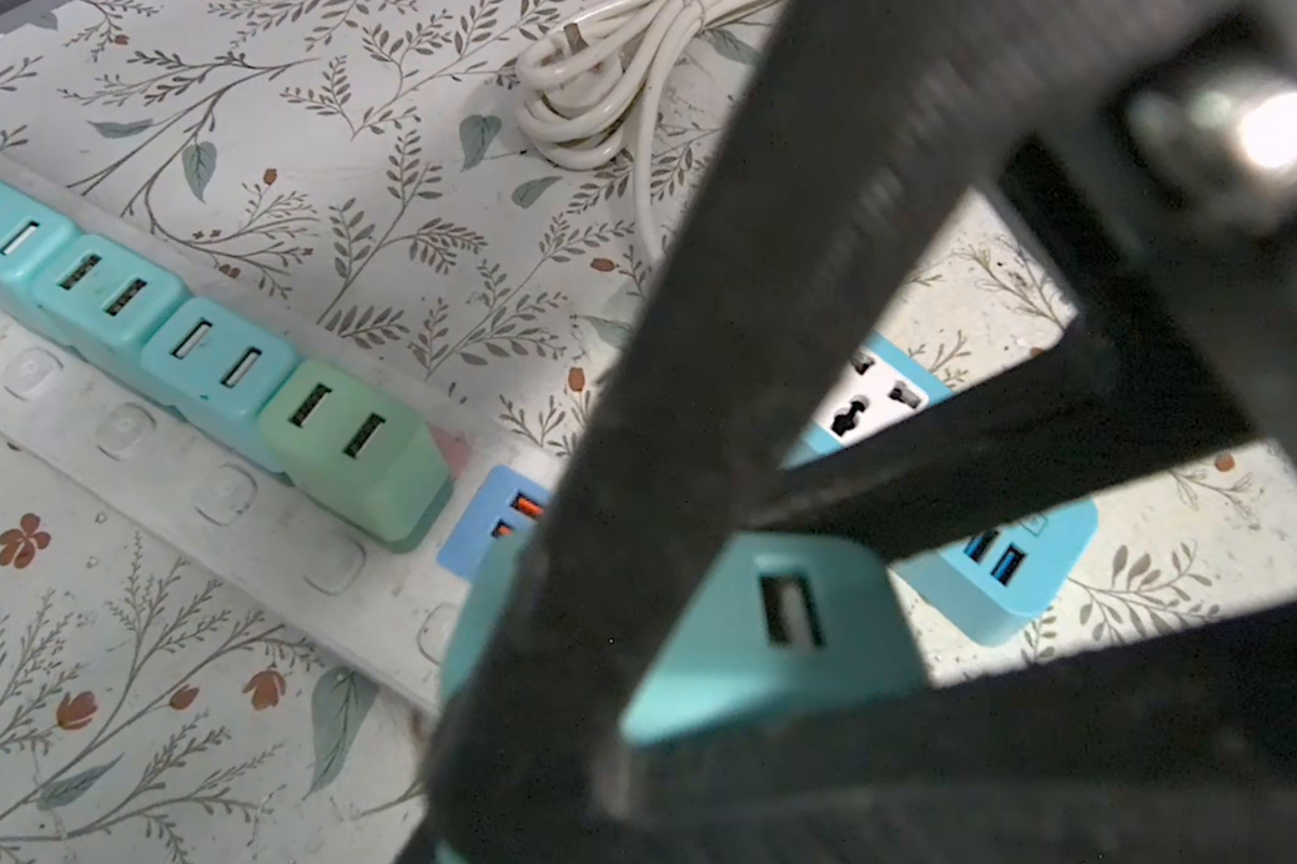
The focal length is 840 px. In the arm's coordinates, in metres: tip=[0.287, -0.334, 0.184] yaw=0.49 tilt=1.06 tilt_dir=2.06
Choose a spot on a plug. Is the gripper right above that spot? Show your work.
Plug: at (350, 440)
Spot straight below the gripper: (665, 825)
Offset right in the image ≈ -0.082 m
Offset up in the image ≈ 0.093 m
Image right, in the arm's axes = (cos(yaw), sin(yaw)) = (cos(0.49), sin(0.49)) = (0.882, 0.471)
Image up, in the arm's axes = (-sin(yaw), cos(yaw)) = (-0.471, 0.882)
Move = offset right * image right + offset up * image up = -0.082 * (0.882, 0.471) + 0.093 * (-0.471, 0.882) = (-0.116, 0.043) m
Goal = tip + move = (0.287, -0.334) + (-0.116, 0.043) = (0.171, -0.291) m
Length of the move = sqrt((-0.116)^2 + 0.043^2) = 0.124 m
Lined up (within 0.02 m)? 0.124 >= 0.02, so no
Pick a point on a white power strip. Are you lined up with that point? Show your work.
White power strip: at (375, 601)
Spot straight below the gripper: (665, 825)
Offset right in the image ≈ -0.084 m
Offset up in the image ≈ 0.068 m
Image right, in the arm's axes = (cos(yaw), sin(yaw)) = (cos(0.49), sin(0.49)) = (0.882, 0.471)
Image up, in the arm's axes = (-sin(yaw), cos(yaw)) = (-0.471, 0.882)
Move = offset right * image right + offset up * image up = -0.084 * (0.882, 0.471) + 0.068 * (-0.471, 0.882) = (-0.106, 0.020) m
Goal = tip + move = (0.287, -0.334) + (-0.106, 0.020) = (0.181, -0.314) m
Length of the move = sqrt((-0.106)^2 + 0.020^2) = 0.108 m
Lined up (within 0.02 m)? 0.108 >= 0.02, so no
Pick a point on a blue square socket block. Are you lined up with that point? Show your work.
Blue square socket block: at (216, 361)
Spot straight below the gripper: (665, 825)
Offset right in the image ≈ -0.122 m
Offset up in the image ≈ 0.115 m
Image right, in the arm's axes = (cos(yaw), sin(yaw)) = (cos(0.49), sin(0.49)) = (0.882, 0.471)
Image up, in the arm's axes = (-sin(yaw), cos(yaw)) = (-0.471, 0.882)
Move = offset right * image right + offset up * image up = -0.122 * (0.882, 0.471) + 0.115 * (-0.471, 0.882) = (-0.162, 0.044) m
Goal = tip + move = (0.287, -0.334) + (-0.162, 0.044) = (0.125, -0.290) m
Length of the move = sqrt((-0.162)^2 + 0.044^2) = 0.168 m
Lined up (within 0.02 m)? 0.168 >= 0.02, so no
